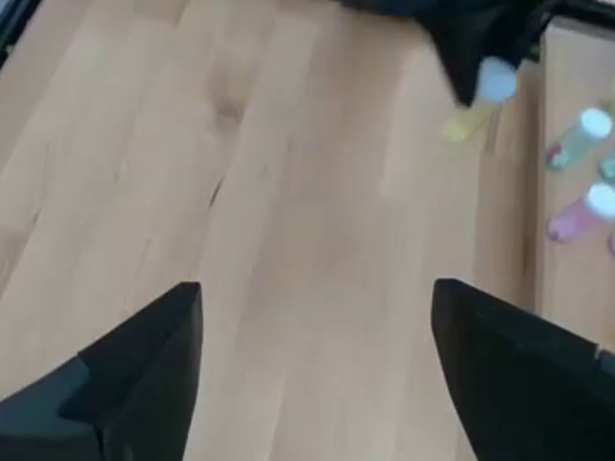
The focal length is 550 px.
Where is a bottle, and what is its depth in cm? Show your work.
Pixel: (590, 128)
Opposite edges: (551, 168), (605, 114)
Size in the image = √((605 − 551)² + (168 − 114)²) = 76 px
Actual size ≈ 6.5 cm
Distance = focal length × actual size ÷ size in the image = 550 × 6.5 ÷ 76 = 47.0 cm
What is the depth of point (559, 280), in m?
0.45
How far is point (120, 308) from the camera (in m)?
0.45
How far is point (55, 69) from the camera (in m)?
0.54
